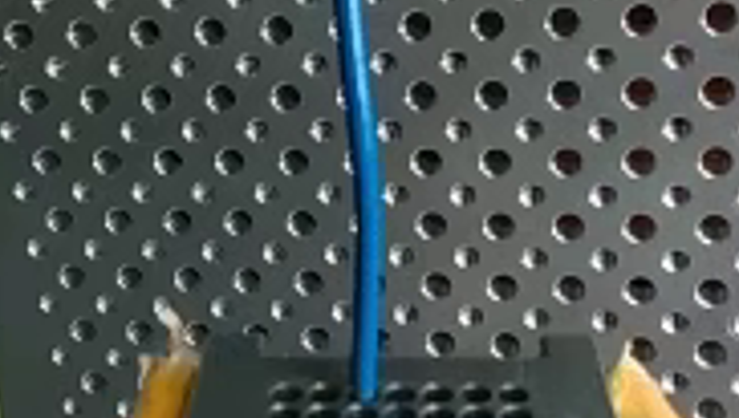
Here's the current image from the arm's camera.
**Question:** The spot at 136,391 and the spot at 704,160: which of them is farther from the lens?
**Answer:** Farther: the spot at 136,391

**Question:** Please tell me the depth of the spot at 497,46 as seen from the camera. I need it in m.
**Answer:** It's about 0.333 metres away.

**Question:** The spot at 249,213 — depth? I need it in m.
**Answer:** It's about 0.371 metres away.

**Question:** Can you tell if the spot at 623,42 is more than 0.79 metres away from the camera? (yes/no)
**Answer:** no

**Question:** Give the depth of the spot at 298,42 relative to the camera. I need it in m.
**Answer:** About 0.345 metres from the camera.

